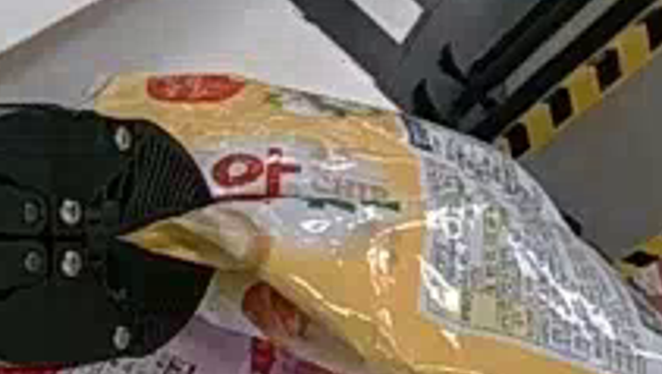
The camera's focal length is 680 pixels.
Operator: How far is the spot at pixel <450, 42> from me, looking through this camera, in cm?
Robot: Roughly 270.9 centimetres.
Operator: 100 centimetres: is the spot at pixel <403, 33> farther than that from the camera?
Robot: yes
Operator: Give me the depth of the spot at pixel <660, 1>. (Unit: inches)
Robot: Estimated at 75.9 inches.
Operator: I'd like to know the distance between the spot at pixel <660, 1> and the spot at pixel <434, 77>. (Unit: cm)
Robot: Approximately 76.0 centimetres.
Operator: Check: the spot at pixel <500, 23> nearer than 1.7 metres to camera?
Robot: no
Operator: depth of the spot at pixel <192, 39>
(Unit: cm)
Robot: The camera is 47.6 centimetres from the spot at pixel <192, 39>.
